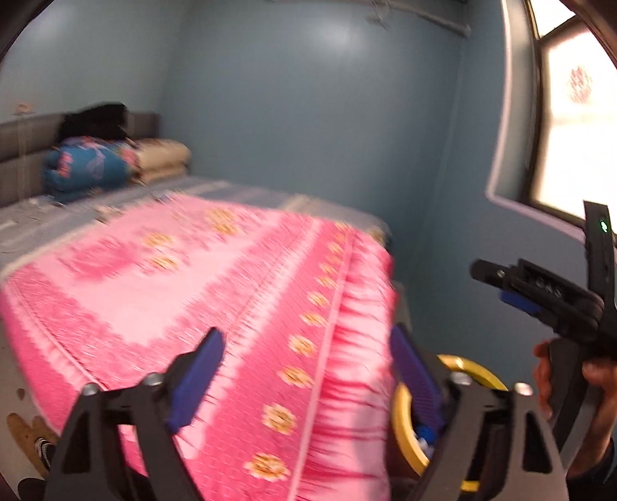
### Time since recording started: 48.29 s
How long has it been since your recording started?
It has been 48.29 s since the recording started.

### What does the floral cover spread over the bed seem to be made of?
It seems to be made of fabric.

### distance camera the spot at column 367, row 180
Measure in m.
Close to 1.71 m.

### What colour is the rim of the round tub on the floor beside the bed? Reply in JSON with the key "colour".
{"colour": "yellow"}

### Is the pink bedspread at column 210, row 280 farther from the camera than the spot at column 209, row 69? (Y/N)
N.

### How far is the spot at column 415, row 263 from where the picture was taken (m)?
The spot at column 415, row 263 sits about 1.72 m away.

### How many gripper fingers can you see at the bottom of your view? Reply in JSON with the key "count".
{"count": 2}

